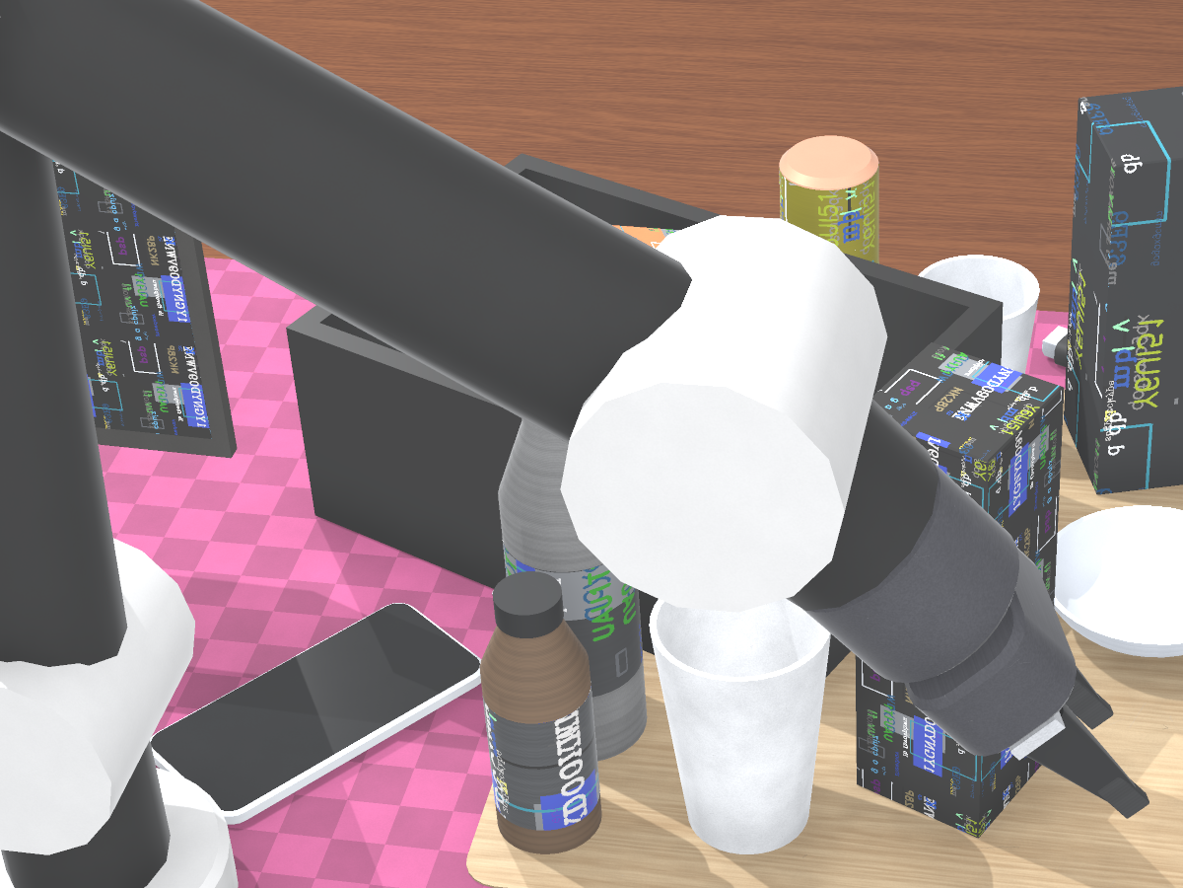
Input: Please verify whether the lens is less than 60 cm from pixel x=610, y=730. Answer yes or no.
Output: no
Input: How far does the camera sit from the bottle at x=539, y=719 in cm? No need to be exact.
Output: 119
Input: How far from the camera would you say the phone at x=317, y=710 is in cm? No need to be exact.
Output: 132
